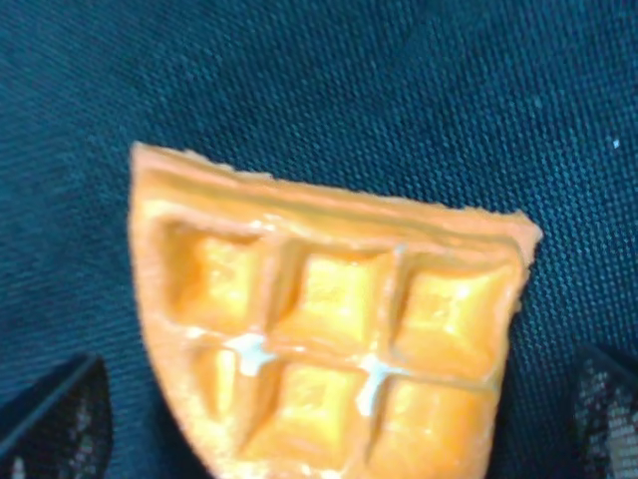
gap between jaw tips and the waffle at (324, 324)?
1.5 centimetres
